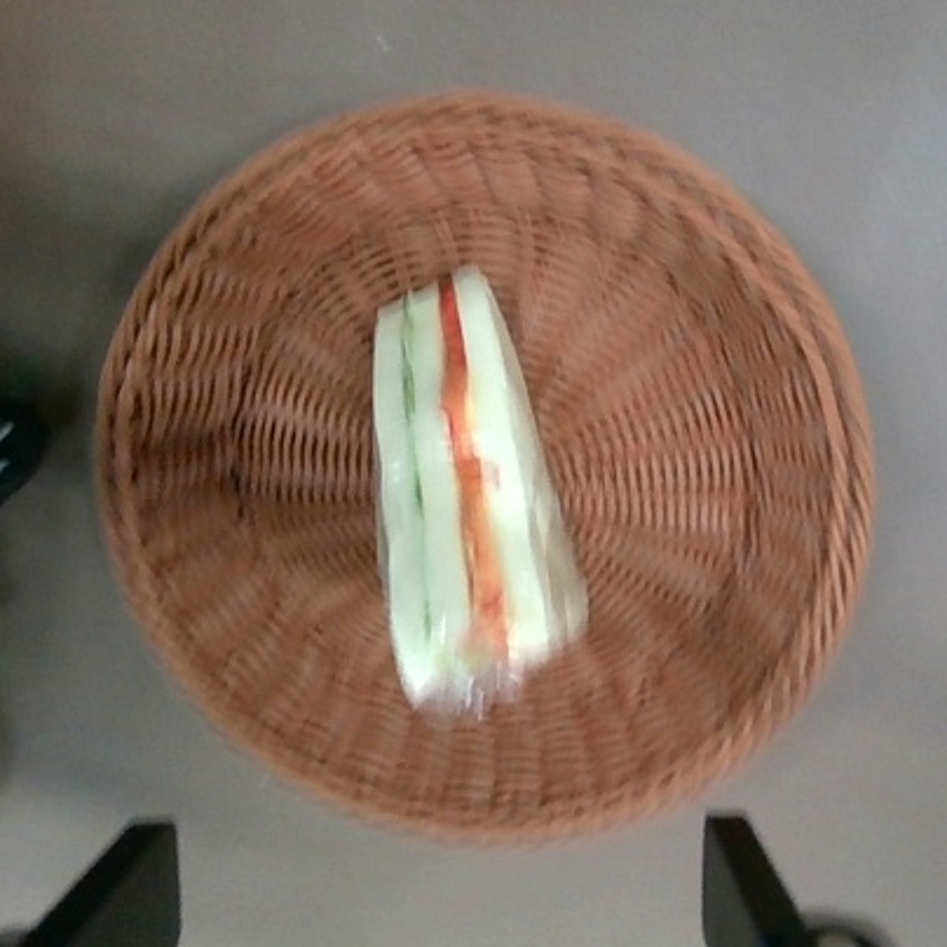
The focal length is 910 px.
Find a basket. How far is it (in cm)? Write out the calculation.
Location: (755, 329)
Endpoints: (111, 547), (861, 389)
Apparent size = sqrt((861 - 111)**2 + (547 - 389)**2) = 766 px
Real size ~ 28.4 cm
Distance = focal length * real size / apparent size = 910 * 28.4 / 766 = 33.7 cm
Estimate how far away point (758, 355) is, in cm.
34.4
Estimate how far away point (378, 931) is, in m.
0.460
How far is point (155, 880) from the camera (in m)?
0.132
